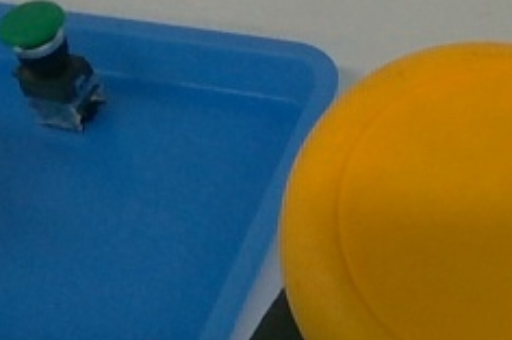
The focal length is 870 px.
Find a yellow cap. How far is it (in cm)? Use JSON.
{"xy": [493, 224], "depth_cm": 7.2}
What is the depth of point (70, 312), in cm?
42.6
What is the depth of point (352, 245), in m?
0.072
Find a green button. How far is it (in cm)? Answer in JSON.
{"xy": [31, 27], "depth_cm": 47.6}
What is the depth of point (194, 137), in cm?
50.8
